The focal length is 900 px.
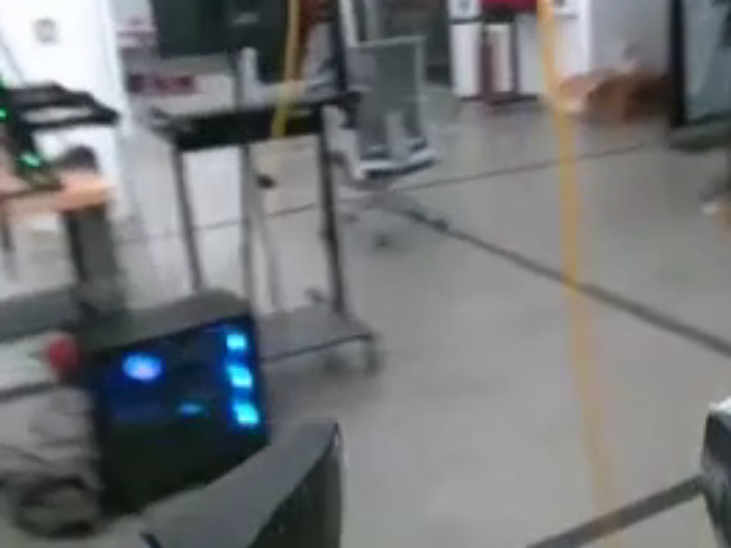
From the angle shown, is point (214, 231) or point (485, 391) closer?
point (485, 391)

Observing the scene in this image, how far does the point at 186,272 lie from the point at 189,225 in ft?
0.537

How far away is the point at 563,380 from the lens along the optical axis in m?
2.895

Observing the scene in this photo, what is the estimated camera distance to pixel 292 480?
87 mm

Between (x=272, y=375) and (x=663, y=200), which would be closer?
(x=272, y=375)

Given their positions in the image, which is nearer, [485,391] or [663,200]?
[485,391]

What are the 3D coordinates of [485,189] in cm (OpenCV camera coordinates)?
(69.2, -47.9, 509.2)

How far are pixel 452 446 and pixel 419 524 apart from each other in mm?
378

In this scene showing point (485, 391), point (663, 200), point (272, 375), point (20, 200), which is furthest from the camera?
point (663, 200)

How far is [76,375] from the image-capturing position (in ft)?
8.057

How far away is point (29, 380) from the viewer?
2.637 metres

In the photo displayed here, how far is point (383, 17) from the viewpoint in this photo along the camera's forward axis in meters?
5.753

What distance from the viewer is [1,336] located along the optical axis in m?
2.444

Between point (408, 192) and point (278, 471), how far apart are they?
513.3 cm

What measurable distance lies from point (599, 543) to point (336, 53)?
1726 mm

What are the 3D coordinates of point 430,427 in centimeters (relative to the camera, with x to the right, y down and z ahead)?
(20.0, 46.5, 269.9)

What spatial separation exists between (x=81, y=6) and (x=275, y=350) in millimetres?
2308

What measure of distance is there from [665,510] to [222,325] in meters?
1.247

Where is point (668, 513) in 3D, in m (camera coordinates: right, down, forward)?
(0.748, 0.591, 2.148)

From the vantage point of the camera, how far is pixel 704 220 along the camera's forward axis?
4.387m

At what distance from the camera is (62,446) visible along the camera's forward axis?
2605 millimetres

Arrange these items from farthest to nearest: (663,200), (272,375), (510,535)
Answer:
(663,200), (272,375), (510,535)

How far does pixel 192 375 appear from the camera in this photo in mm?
2455
